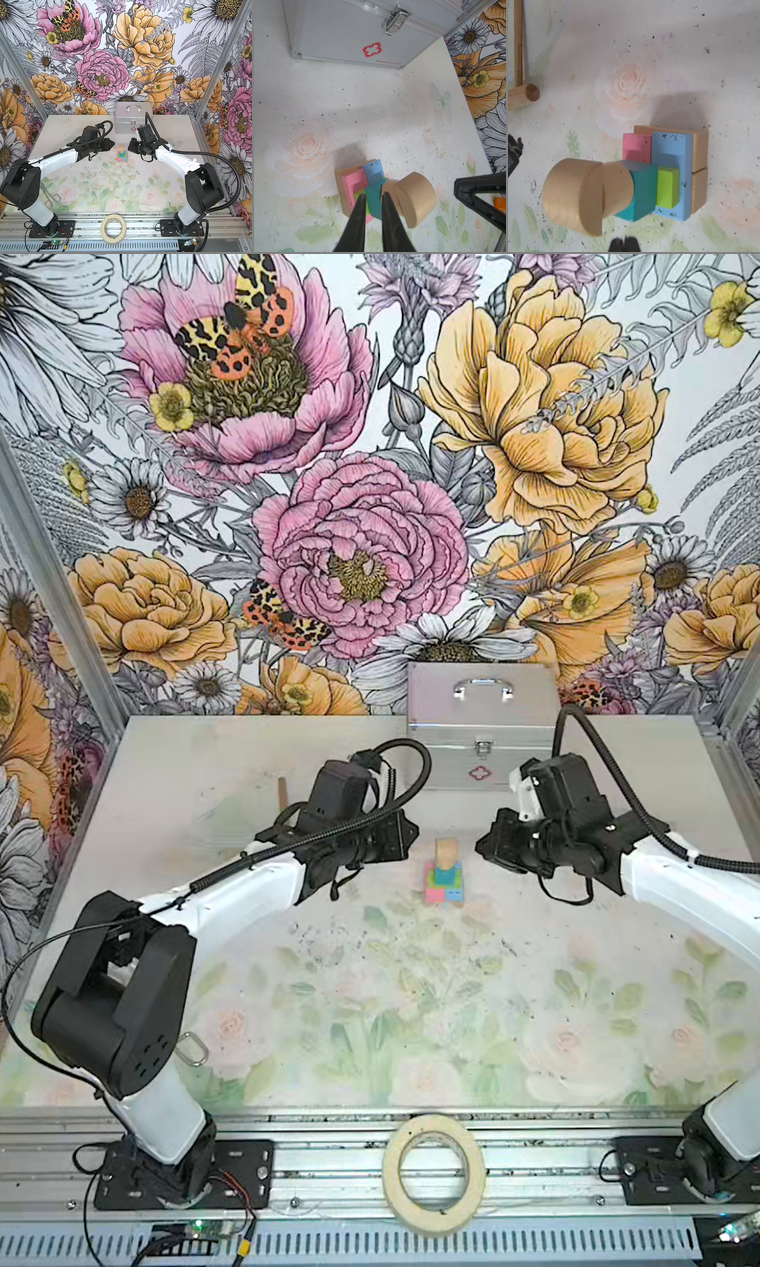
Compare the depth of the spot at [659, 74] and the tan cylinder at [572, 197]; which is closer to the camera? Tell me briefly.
Going with the tan cylinder at [572, 197].
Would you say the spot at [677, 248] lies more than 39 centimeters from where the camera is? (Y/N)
N
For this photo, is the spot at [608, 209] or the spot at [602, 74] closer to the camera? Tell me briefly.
Should be the spot at [608, 209].
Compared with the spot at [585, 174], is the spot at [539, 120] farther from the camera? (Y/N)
Y
